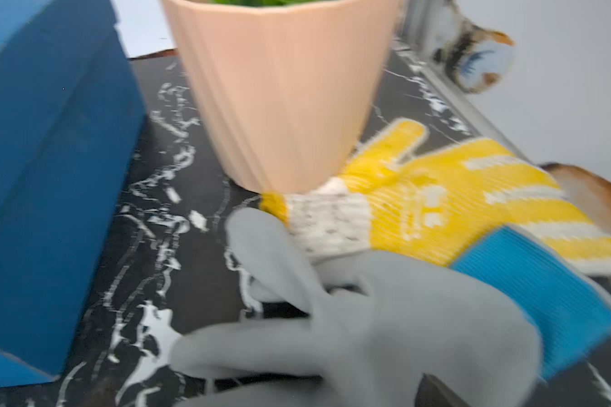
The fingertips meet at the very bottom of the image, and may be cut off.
- Estimate the sideways and vertical offset of the yellow glove located at x=457, y=206 from the gripper's line of sight. Answer in cm.
- 12.2 centimeters right and 0.6 centimeters up, roughly.
- How far to the side of the end effector does the grey glove located at x=339, y=356 lie (cm)?
- 2.9 centimeters right, approximately.
- Would a 1.1 centimeters advance of the TCP along its approach vector fall short of the grey glove located at x=339, y=356?
- Yes.
